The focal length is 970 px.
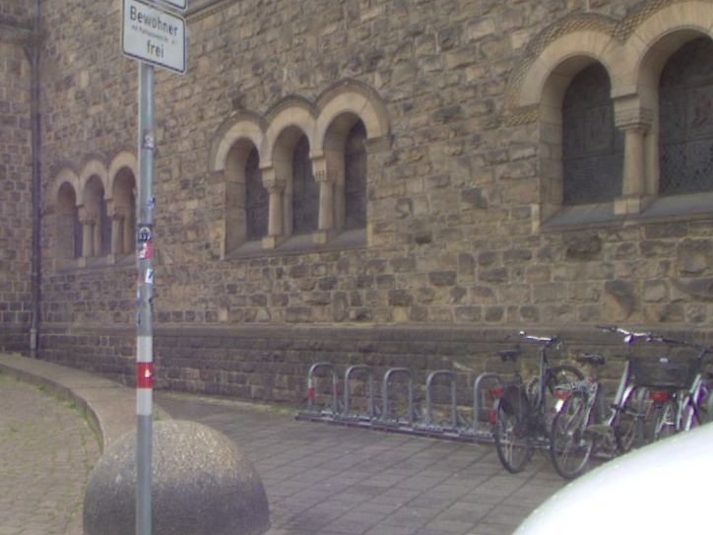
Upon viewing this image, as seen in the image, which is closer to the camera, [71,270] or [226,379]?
[226,379]

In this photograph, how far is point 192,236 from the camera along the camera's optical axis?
1486 centimetres

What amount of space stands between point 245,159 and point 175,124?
1.55 metres

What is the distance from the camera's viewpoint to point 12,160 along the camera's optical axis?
18.2 m

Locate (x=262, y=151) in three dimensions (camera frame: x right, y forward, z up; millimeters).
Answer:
(-1345, 13776, 1579)

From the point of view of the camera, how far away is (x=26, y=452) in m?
9.09

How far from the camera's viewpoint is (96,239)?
17.6m

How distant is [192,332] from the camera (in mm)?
14686

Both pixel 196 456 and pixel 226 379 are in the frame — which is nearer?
pixel 196 456

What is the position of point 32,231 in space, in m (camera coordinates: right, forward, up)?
(-6.42, 18.47, 0.72)

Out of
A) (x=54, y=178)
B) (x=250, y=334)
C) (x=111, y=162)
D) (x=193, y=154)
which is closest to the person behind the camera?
(x=250, y=334)

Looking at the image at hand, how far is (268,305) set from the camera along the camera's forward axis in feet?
44.6

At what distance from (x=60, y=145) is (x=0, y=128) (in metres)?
1.28

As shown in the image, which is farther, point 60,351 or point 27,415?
point 60,351

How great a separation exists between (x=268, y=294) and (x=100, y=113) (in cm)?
563

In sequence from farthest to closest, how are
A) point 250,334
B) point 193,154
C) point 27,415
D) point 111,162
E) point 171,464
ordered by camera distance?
1. point 111,162
2. point 193,154
3. point 250,334
4. point 27,415
5. point 171,464

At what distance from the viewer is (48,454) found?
902cm

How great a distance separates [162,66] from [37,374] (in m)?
11.4

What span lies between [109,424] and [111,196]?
7.88 meters

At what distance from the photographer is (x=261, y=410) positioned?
13.0 metres

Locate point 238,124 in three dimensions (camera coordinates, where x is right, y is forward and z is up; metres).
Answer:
(-1.73, 14.23, 2.01)

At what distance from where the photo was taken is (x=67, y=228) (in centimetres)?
1824

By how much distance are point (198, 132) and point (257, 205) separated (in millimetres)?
1534
